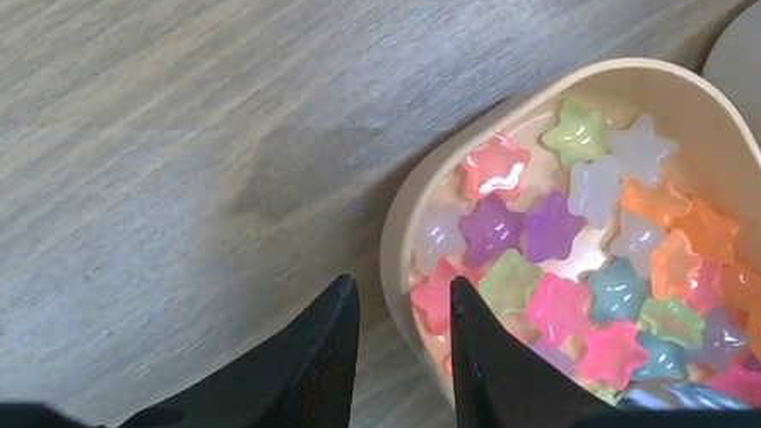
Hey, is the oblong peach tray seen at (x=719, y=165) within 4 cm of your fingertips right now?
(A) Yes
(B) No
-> (B) No
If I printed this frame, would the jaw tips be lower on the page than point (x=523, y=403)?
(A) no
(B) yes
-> (A) no
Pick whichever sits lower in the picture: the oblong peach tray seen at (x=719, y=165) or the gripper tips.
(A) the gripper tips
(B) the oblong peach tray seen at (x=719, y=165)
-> (A) the gripper tips
